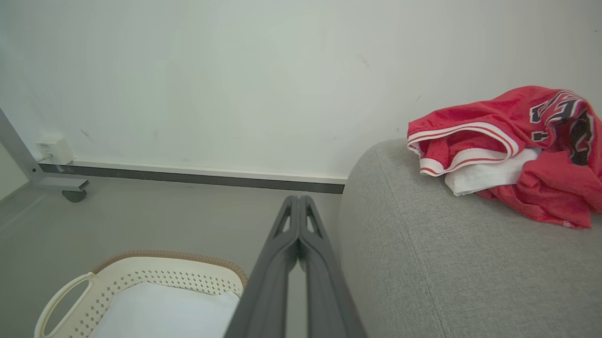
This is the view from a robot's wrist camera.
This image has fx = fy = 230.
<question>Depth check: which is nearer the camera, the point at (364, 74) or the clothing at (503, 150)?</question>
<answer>the clothing at (503, 150)</answer>
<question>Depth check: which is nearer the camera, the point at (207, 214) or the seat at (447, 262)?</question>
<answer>the seat at (447, 262)</answer>
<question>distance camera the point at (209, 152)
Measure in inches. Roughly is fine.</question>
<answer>approximately 30in</answer>
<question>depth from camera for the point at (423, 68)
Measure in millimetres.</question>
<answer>approximately 567mm</answer>
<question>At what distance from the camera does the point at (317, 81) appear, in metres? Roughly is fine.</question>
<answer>approximately 0.61m</answer>
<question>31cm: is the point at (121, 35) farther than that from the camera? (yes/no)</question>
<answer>yes</answer>
